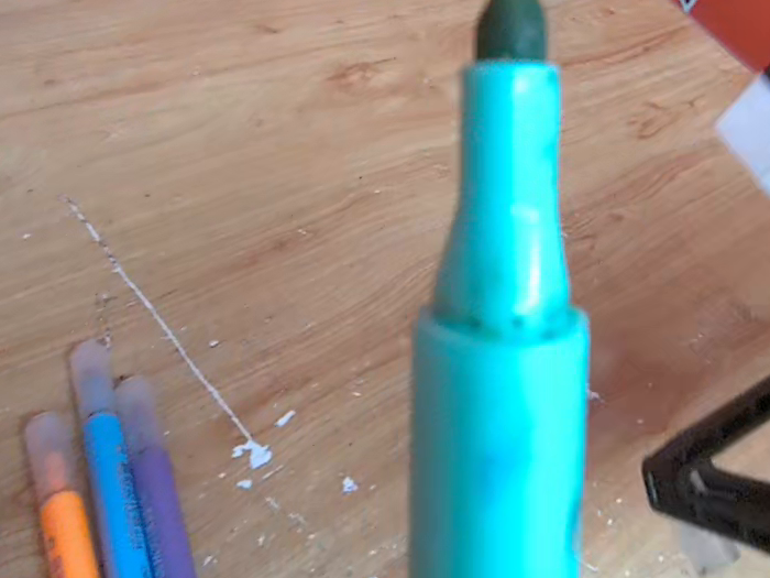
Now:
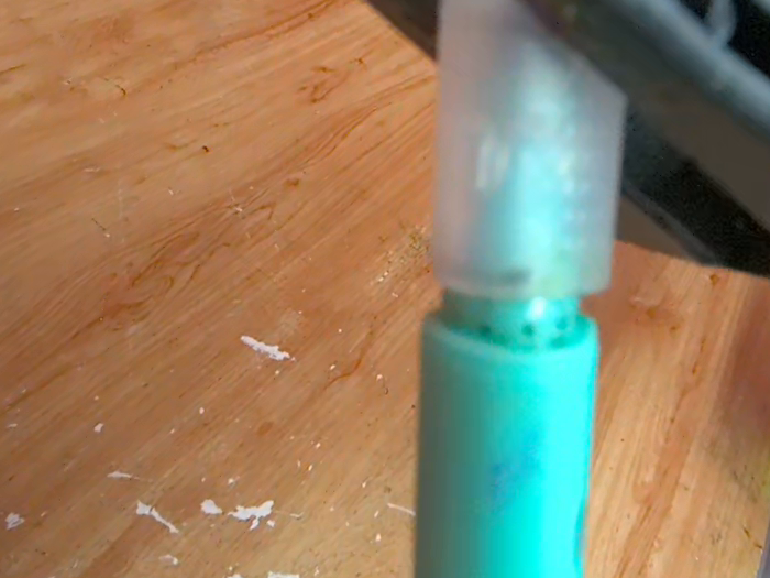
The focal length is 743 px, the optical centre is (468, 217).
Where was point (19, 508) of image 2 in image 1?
[354, 474]
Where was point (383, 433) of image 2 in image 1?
hidden
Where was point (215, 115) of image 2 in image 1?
hidden
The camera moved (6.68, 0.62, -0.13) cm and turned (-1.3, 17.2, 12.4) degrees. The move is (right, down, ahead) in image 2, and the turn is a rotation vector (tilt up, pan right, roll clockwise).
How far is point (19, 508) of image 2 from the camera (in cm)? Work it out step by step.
In image 1: (354, 474)
Lens distortion: small, but non-square pixels can throw off triangulation
Depth ≈ 32.2 cm
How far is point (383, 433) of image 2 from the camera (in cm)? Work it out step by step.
In image 1: hidden, so can't triangulate
Depth ≈ 40.5 cm
